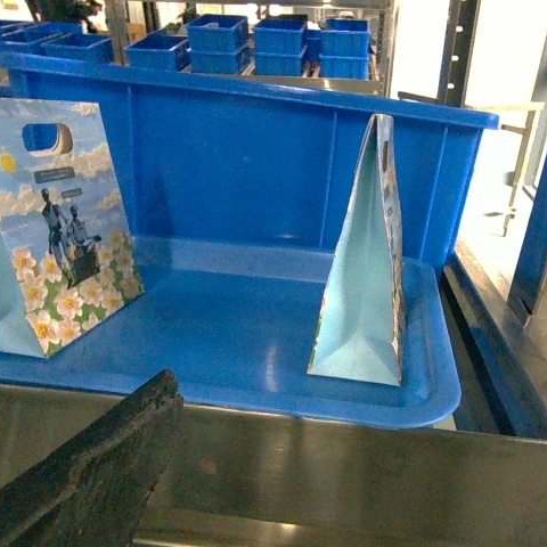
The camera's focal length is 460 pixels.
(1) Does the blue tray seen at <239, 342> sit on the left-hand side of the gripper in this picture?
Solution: yes
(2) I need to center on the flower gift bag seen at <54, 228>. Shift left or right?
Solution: left
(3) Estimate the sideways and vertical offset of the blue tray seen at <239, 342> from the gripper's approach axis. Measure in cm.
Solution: 7 cm left; 13 cm down
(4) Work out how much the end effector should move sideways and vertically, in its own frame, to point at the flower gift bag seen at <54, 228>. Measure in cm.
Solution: 19 cm left; 5 cm down
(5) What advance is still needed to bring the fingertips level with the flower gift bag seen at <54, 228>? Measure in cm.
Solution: roughly 20 cm
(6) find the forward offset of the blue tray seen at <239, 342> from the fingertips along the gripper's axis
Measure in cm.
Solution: roughly 18 cm
